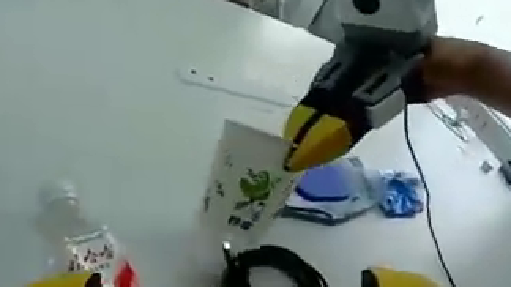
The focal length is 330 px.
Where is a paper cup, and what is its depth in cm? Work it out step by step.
Position in the image: (248, 188)
Endpoints: (209, 181), (282, 206)
Size in the image = sqrt((282 - 209)**2 + (206 - 181)**2) = 77 px
True size ~ 5.7 cm
Distance = focal length * true size / size in the image = 330 * 5.7 / 77 = 24.4 cm
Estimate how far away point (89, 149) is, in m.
0.333
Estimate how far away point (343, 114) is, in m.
0.227
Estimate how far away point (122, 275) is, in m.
0.192
